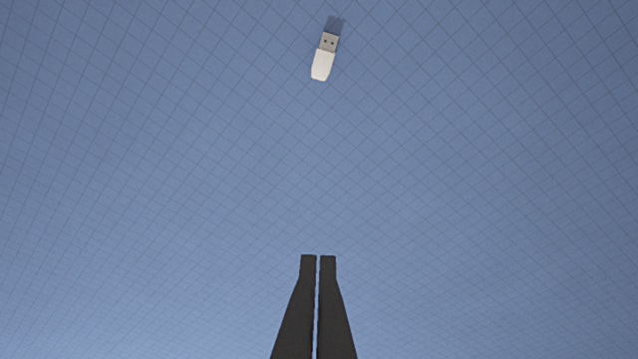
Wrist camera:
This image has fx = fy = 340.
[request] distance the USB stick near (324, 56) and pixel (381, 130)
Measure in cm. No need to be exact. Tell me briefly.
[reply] Somewhere around 8 centimetres.
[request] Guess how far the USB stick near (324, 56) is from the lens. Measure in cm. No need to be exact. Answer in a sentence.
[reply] The camera is 25 centimetres from the USB stick near (324, 56).
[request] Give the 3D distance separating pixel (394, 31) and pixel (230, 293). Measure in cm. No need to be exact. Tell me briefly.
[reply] Somewhere around 36 centimetres.
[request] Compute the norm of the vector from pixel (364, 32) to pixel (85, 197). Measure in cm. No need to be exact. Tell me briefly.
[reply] About 32 centimetres.
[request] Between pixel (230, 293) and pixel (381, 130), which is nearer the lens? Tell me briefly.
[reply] Going with pixel (381, 130).
